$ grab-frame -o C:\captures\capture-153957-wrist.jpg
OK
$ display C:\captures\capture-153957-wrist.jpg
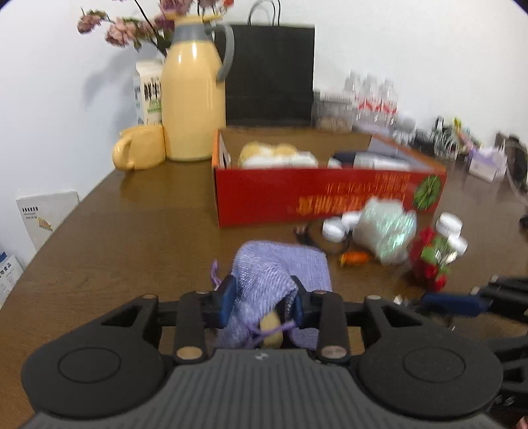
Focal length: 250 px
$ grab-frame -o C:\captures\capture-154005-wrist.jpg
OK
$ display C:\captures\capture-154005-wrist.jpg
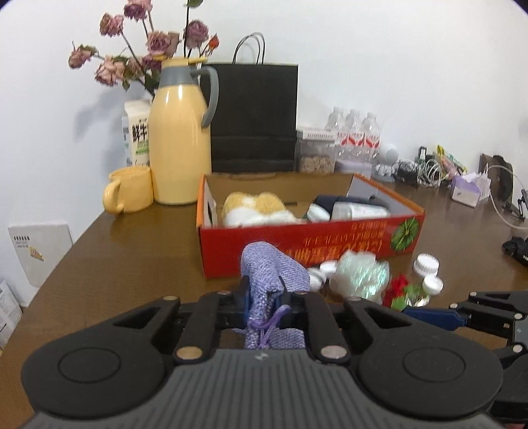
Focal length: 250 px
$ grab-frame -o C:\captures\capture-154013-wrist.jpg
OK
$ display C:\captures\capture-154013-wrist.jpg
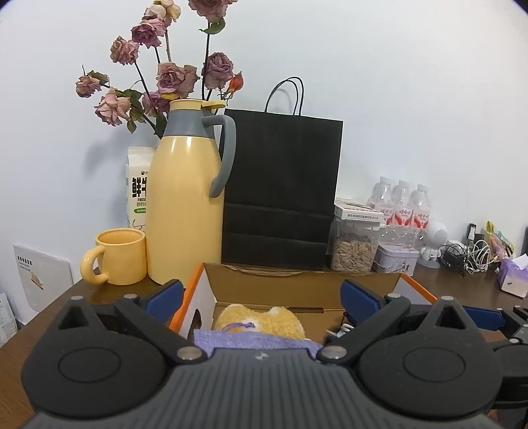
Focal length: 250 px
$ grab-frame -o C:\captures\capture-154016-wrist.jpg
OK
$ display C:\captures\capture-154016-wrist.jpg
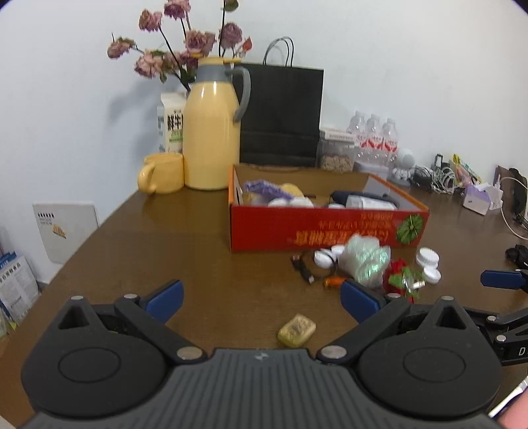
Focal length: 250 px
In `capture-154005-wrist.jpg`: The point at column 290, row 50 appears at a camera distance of 0.617m.
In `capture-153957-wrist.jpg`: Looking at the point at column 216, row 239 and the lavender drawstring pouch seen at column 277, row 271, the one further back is the point at column 216, row 239.
